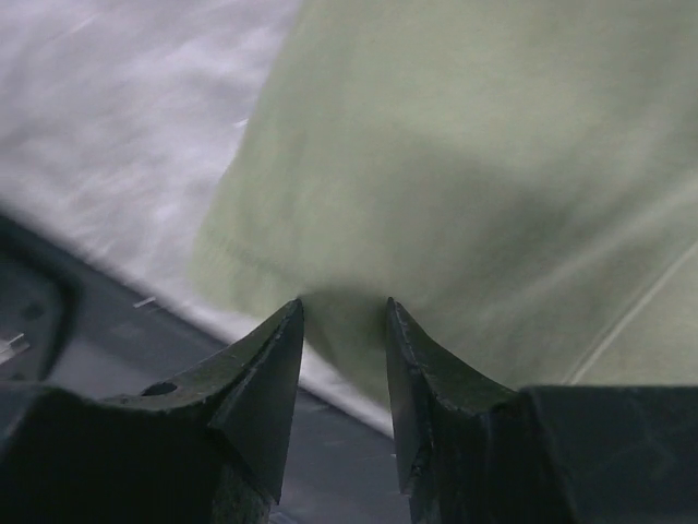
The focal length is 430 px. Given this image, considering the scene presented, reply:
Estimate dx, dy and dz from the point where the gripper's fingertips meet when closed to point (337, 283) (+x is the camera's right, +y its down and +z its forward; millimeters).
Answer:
(-2, -10, 2)

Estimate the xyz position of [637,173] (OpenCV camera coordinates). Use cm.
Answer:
(7.9, -2.4, 11.9)

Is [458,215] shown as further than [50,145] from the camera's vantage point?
No

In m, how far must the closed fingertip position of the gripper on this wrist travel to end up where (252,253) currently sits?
0.040

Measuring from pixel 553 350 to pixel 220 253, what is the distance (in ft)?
0.399

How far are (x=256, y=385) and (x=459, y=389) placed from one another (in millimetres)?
40

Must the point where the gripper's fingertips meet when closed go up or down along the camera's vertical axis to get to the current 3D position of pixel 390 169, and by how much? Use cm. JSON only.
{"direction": "up", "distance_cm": 4.7}

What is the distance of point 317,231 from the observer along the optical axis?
0.484ft

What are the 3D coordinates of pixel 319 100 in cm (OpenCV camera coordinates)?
(-1.2, -5.0, 13.4)

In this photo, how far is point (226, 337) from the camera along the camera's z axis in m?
0.171

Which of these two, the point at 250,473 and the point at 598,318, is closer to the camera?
the point at 250,473

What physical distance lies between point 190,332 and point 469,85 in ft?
0.450

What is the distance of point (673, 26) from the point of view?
0.109m

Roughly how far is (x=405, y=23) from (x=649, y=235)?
9.3cm

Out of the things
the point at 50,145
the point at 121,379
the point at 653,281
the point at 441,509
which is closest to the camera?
the point at 441,509

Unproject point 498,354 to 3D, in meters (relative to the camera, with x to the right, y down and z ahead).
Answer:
(0.048, 0.032, 0.146)

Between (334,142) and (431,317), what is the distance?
67 millimetres

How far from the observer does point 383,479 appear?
0.177 meters

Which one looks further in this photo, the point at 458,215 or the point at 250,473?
the point at 458,215

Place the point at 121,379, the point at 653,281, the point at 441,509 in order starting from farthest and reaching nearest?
1. the point at 121,379
2. the point at 653,281
3. the point at 441,509

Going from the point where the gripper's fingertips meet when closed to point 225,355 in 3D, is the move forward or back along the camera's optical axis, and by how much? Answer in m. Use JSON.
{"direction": "back", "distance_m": 0.052}

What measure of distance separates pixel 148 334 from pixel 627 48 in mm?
192

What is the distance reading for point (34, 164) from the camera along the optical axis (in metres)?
0.164

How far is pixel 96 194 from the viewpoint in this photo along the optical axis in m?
0.162

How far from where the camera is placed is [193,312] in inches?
6.72

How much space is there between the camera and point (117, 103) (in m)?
0.148

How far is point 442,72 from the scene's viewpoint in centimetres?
12.5
